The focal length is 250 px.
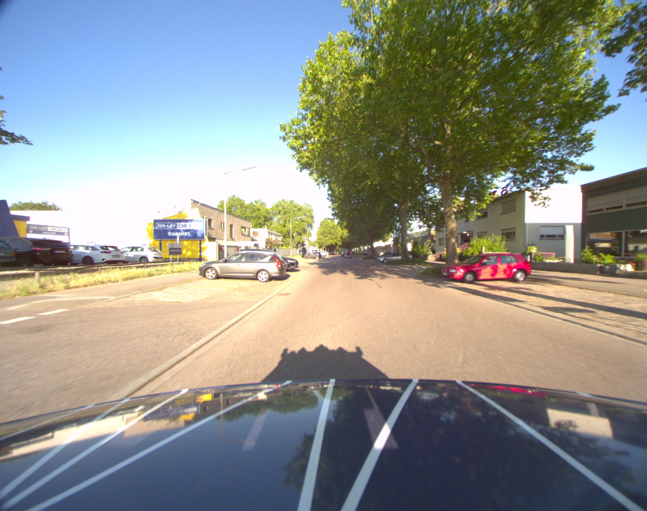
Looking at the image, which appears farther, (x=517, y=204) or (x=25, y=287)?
(x=517, y=204)

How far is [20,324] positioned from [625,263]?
2533 centimetres

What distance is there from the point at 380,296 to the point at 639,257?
51.9ft

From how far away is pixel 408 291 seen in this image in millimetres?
9785

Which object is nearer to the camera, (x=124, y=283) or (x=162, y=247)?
(x=124, y=283)

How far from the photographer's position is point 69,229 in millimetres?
29108

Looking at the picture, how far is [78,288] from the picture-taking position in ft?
31.3

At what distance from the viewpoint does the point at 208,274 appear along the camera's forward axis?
1253 centimetres

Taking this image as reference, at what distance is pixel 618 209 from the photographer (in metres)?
16.3

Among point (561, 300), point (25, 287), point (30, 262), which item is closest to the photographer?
point (561, 300)

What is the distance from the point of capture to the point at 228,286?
456 inches

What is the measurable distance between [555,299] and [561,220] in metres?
24.4

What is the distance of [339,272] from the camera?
1778 cm

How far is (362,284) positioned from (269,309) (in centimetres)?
533

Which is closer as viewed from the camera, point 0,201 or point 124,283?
point 124,283

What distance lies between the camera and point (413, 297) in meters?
8.62

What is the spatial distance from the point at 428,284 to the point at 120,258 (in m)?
19.6

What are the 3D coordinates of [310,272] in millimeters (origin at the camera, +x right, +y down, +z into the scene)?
(-984, 1362, 20068)

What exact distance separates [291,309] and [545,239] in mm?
29791

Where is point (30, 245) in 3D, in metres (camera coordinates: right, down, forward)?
(-14.98, -0.49, 13.19)

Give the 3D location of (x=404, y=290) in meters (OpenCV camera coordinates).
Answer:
(3.41, 1.46, 10.13)

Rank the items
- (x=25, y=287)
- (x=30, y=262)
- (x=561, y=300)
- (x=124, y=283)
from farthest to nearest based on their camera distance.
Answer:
(x=30, y=262) → (x=124, y=283) → (x=25, y=287) → (x=561, y=300)

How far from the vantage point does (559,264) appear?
15581 millimetres
